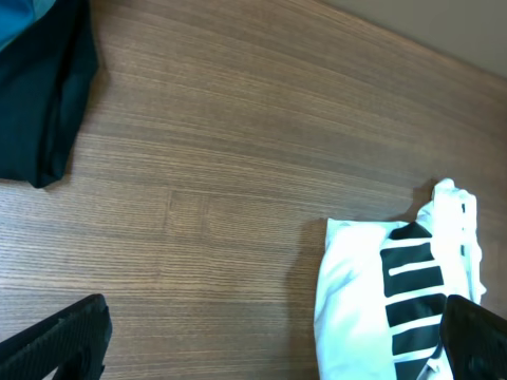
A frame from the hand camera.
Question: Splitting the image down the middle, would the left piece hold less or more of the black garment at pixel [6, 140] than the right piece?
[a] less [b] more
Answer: [b]

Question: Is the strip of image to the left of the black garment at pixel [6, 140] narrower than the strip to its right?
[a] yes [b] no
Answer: [a]

